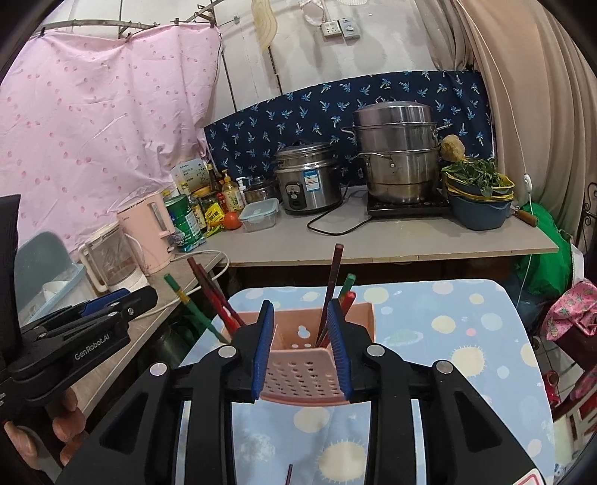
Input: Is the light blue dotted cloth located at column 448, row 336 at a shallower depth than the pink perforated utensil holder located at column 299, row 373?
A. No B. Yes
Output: A
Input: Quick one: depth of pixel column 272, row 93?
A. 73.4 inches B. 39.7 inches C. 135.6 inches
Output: B
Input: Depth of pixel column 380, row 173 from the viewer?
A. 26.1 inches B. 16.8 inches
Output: A
